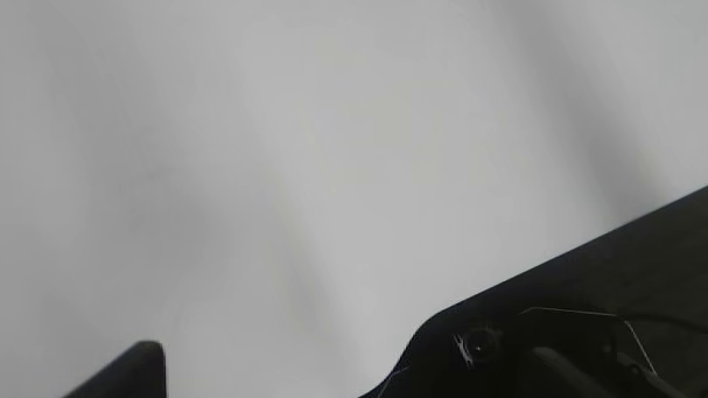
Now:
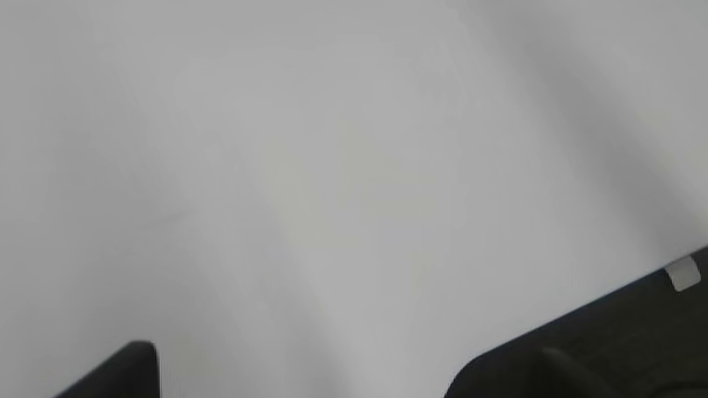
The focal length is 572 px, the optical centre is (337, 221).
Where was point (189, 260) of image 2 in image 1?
[164, 223]
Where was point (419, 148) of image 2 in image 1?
[390, 107]
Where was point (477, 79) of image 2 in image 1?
[452, 30]
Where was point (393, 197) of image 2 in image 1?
[363, 159]
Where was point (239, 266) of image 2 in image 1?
[213, 229]
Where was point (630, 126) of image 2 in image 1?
[598, 85]
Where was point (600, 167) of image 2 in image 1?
[564, 129]
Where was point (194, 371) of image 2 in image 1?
[174, 330]
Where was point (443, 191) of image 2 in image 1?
[412, 153]
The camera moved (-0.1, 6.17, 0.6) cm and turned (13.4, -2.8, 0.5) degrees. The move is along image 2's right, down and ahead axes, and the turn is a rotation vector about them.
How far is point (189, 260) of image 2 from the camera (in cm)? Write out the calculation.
Match in image 1: (164, 223)
Lens distortion: small
Without the rotation = (164, 223) rotated by (-13.4, 2.8, -0.5) degrees = (190, 360)
Shift in y = 360 - 260 = 100 px
Pixels from centre = 360 - 221 = 139 px
Depth = (focal length * move down - pixels from centre * move ahead) / shift = (572 * 6.17 - 139 * 0.6) / 100 = (3529.24 - 83.4) / 100 = 3445.84 / 100 = 34.5 cm
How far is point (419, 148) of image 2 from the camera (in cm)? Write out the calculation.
Match in image 1: (390, 107)
Lens distortion: small
Without the rotation = (390, 107) rotated by (-13.4, 2.8, -0.5) degrees = (417, 241)
Shift in y = 241 - 148 = 93 px
Pixels from centre = 241 - 221 = 20 px
Depth = (focal length * move down - pixels from centre * move ahead) / shift = (572 * 6.17 - 20 * 0.6) / 93 = (3529.24 - 12) / 93 = 3517.24 / 93 = 37.8 cm
